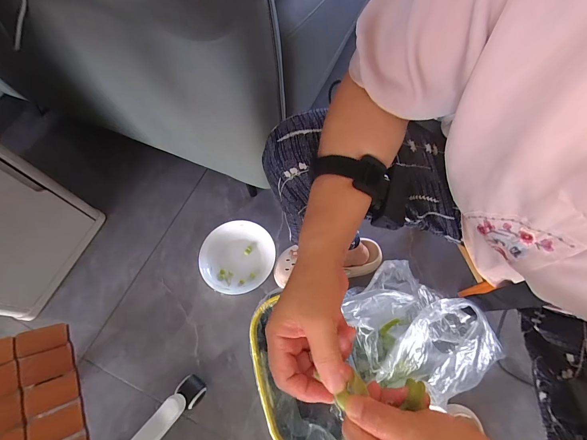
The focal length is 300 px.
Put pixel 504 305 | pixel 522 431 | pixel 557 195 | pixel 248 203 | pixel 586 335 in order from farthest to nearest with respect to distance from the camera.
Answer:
pixel 248 203, pixel 522 431, pixel 504 305, pixel 586 335, pixel 557 195

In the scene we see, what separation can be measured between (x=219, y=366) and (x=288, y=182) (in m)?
0.489

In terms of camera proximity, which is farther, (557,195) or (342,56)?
(342,56)

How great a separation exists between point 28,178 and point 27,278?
52.1 centimetres

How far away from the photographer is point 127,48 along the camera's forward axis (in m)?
0.475

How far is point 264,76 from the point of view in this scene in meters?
0.482

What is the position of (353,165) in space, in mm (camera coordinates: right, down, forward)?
(58, -53, 288)

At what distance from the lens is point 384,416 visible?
0.211 meters

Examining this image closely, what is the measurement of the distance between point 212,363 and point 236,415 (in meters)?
0.115

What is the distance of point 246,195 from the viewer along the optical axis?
83.0 cm

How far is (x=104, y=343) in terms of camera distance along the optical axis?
2.218 ft

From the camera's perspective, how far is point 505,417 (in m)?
0.580

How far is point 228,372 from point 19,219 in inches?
31.78

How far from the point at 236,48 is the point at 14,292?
106.0 centimetres

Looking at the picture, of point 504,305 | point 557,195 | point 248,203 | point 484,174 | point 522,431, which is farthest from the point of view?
point 248,203

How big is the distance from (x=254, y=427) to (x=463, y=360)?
0.429 m

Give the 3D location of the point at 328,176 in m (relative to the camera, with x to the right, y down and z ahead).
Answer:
(0.034, -0.042, 0.286)

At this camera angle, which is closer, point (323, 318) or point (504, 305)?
point (323, 318)

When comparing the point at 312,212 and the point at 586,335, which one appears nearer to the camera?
the point at 312,212

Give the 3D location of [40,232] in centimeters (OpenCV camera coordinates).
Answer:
(-77.0, 3.7, 91.0)

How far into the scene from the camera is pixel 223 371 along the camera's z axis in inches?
25.52

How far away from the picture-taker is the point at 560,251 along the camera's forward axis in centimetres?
24.0

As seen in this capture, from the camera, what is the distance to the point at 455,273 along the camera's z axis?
0.711 m
